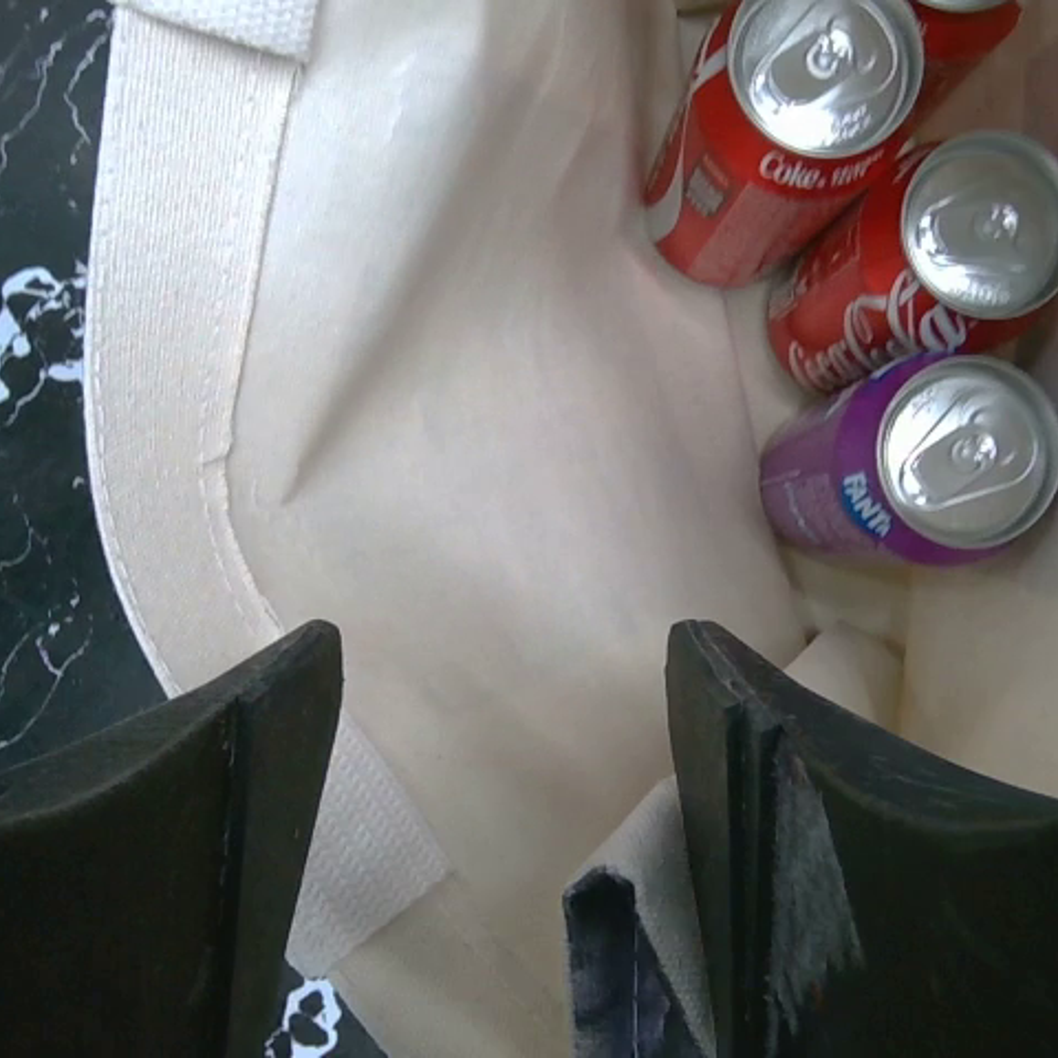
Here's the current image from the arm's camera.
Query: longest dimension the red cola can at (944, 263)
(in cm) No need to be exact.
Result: Estimated 11 centimetres.
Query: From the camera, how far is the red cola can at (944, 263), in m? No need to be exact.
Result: Somewhere near 0.25 metres.
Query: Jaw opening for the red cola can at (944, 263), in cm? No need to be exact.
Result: My estimate is 6 centimetres.
